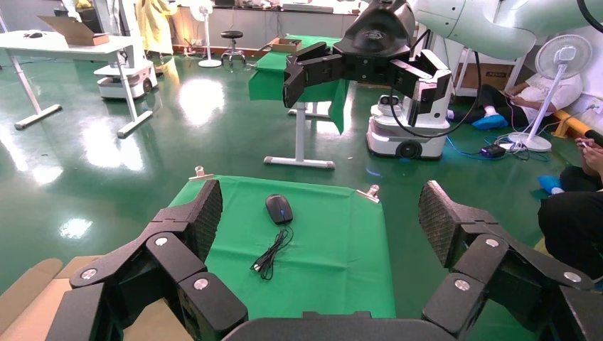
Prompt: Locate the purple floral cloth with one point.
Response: I can't find the purple floral cloth in this picture.

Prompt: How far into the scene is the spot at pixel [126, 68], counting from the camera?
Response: approximately 3.39 meters

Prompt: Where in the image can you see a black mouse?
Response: [279, 209]

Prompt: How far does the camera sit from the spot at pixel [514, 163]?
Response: approximately 2.47 meters

